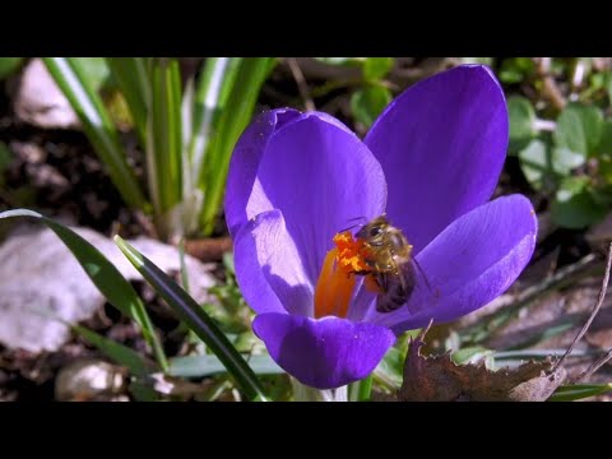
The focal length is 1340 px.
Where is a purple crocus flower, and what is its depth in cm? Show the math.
Pixel: (369, 182)
Endpoints: (251, 305), (506, 126)
Size in pixels = sqrt((506 - 251)^2 + (305 - 126)^2) = 312 px
True size: about 4.0 cm
Depth = focal length * true size / size in pixels = 1340 * 4.0 / 312 = 17.2 cm
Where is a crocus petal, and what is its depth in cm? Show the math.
Pixel: (441, 149)
Endpoints: (407, 236), (474, 65)
Size in pixels = sqrt((474 - 407)^2 + (236 - 65)^2) = 184 px
True size: about 2.4 cm
Depth = focal length * true size / size in pixels = 1340 * 2.4 / 184 = 17.5 cm
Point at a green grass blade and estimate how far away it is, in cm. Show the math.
Pixel: (165, 142)
Endpoints: (165, 59), (166, 232)
Size in pixels = sqrt((166 - 165)^2 + (232 - 59)^2) = 173 px
True size: about 3.0 cm
Depth = focal length * true size / size in pixels = 1340 * 3.0 / 173 = 23.2 cm
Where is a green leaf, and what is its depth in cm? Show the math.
Pixel: (230, 134)
Endpoints: (204, 232), (256, 58)
Size in pixels = sqrt((256 - 204)^2 + (232 - 58)^2) = 182 px
True size: about 3.2 cm
Depth = focal length * true size / size in pixels = 1340 * 3.2 / 182 = 23.6 cm
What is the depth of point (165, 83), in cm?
22.3
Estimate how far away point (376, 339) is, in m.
0.155
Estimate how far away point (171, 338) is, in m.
0.231
